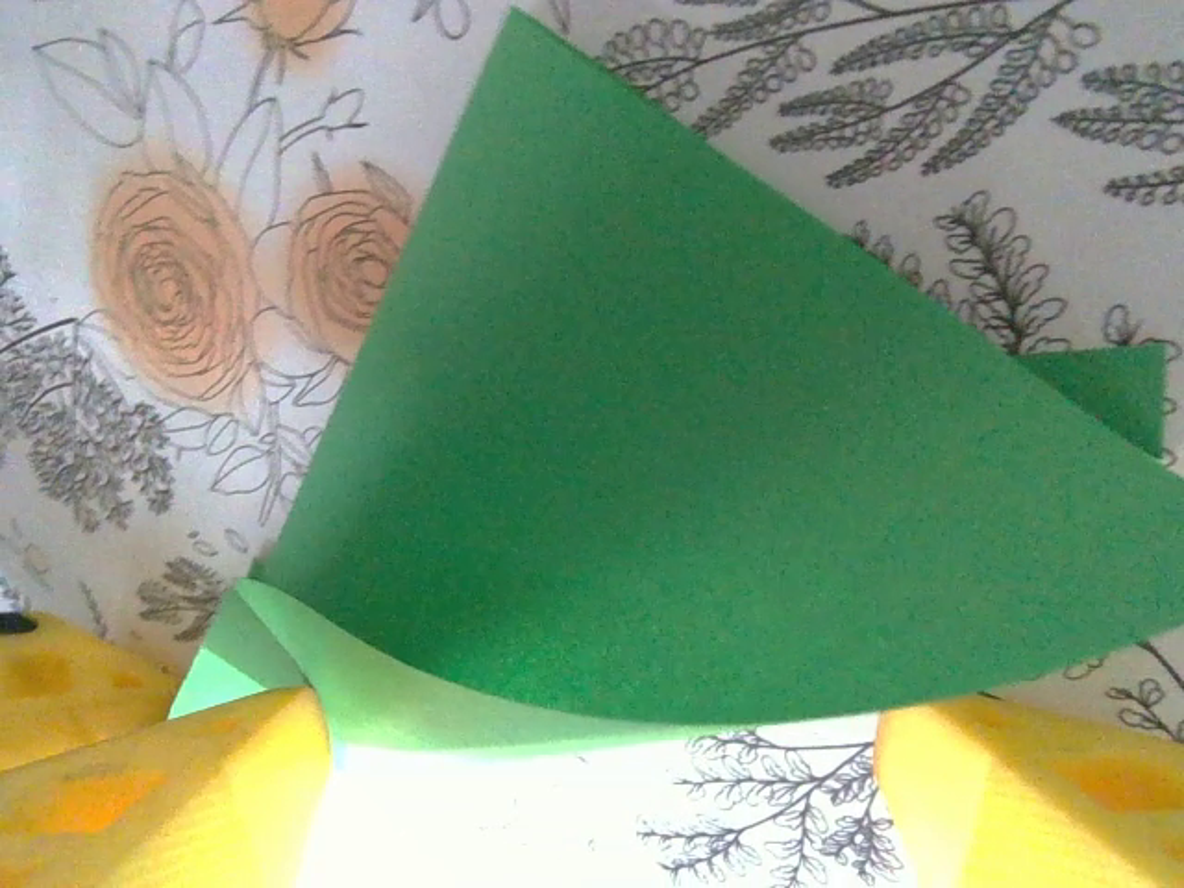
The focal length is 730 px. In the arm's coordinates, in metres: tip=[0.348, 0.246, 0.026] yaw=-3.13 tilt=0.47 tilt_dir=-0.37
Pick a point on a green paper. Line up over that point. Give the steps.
Green paper: at (659, 461)
Going straight down, the gripper lands at: (617, 703)
Error right in the picture ≈ 0.004 m
Error up in the picture ≈ 0.034 m
Picture right, in the arm's axes = (cos(yaw), sin(yaw)) = (cos(-3.13), sin(-3.13)) = (-1.000, -0.012)
Picture up, in the arm's axes = (-sin(yaw), cos(yaw)) = (0.012, -1.000)
Move = error right · picture right + error up · picture up = 0.004 · (-1.000, -0.012) + 0.034 · (0.012, -1.000) = (-0.004, -0.034) m
New position = tip + move = (0.348, 0.246) + (-0.004, -0.034) = (0.344, 0.212) m
Distance to move = √((-0.004)² + (-0.034)²) = 0.034 m
Lined up already (within 0.02 m)? 0.034 ≥ 0.02, so no
